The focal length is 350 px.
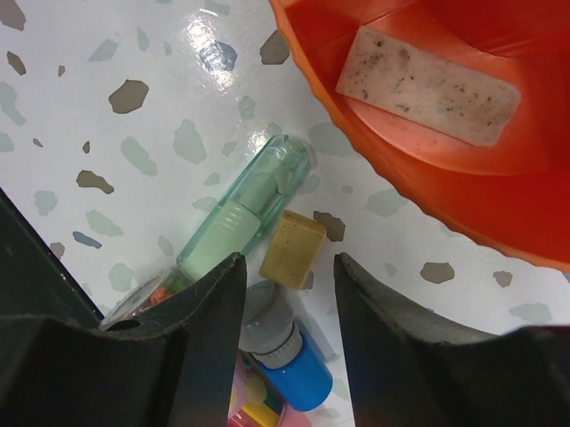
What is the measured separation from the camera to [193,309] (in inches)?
3.46

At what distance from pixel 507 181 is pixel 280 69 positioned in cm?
9.7

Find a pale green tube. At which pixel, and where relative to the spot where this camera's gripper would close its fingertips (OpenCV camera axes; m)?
(245,213), offset (-0.019, -0.020, 0.007)

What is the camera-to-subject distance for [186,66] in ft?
0.491

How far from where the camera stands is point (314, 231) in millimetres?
158

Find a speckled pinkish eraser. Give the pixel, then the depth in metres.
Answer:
(427,84), 0.106 metres

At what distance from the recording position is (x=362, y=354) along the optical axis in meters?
0.095

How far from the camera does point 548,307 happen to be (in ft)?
0.558

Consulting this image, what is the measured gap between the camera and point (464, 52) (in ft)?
0.373

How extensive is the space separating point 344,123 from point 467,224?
31mm

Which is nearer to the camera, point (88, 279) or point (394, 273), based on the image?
point (394, 273)

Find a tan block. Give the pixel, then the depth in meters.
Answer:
(291, 249), 0.161 meters

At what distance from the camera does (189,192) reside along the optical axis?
17.0 centimetres

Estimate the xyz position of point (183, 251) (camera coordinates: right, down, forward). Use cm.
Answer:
(-5.2, 1.5, 16.7)

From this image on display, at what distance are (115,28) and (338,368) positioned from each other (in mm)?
200

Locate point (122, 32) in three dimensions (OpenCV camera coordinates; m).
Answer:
(-0.072, -0.080, 0.148)

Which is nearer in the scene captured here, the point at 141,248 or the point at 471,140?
the point at 471,140

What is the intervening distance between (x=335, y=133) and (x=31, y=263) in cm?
17.9

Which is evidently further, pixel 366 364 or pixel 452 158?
pixel 452 158

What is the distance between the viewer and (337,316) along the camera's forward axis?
0.606ft
